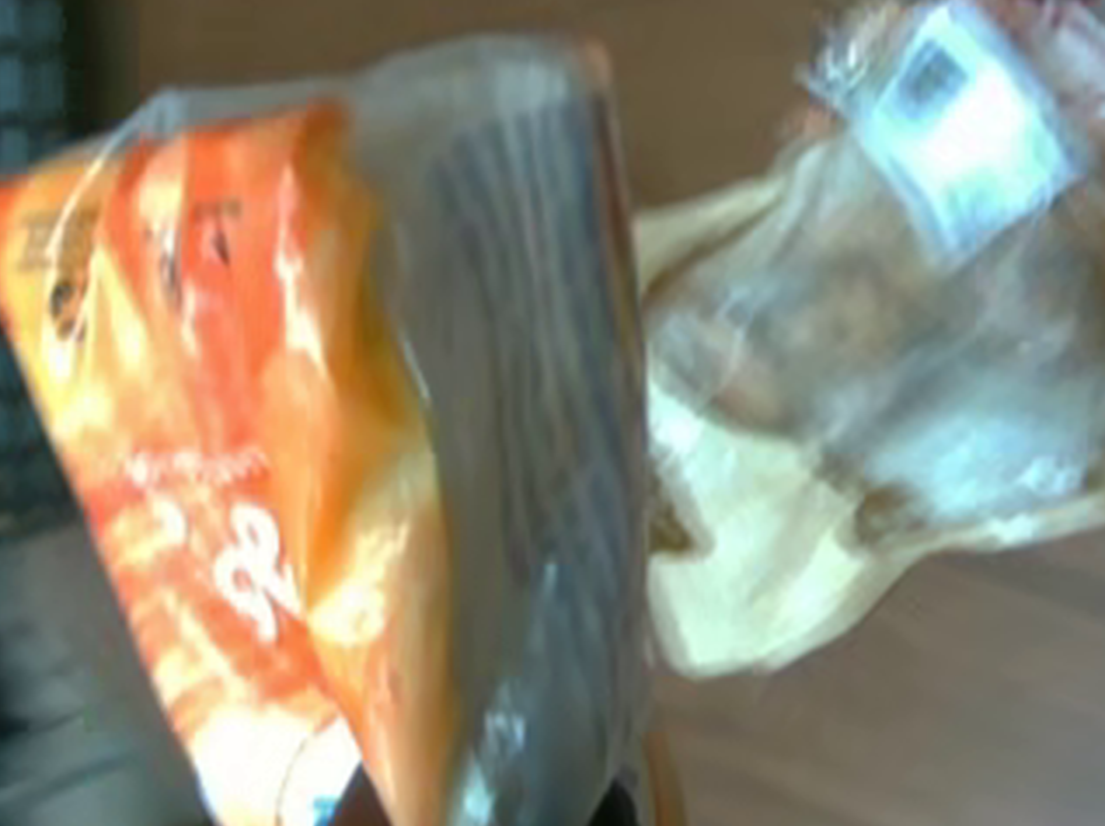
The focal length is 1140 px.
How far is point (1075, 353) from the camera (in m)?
0.256
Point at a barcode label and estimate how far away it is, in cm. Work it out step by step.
Location: (960, 130)
Endpoints: (903, 43), (1019, 217)
Span in pixels = sqrt((1019 - 903)^2 + (217 - 43)^2) = 209 px
Real span: about 4.7 cm
Depth = focal length * real span / span in pixels = 1140 * 4.7 / 209 = 25.6 cm
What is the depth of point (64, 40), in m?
0.607
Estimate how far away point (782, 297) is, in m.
0.295
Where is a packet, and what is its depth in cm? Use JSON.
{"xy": [1005, 325], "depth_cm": 25.8}
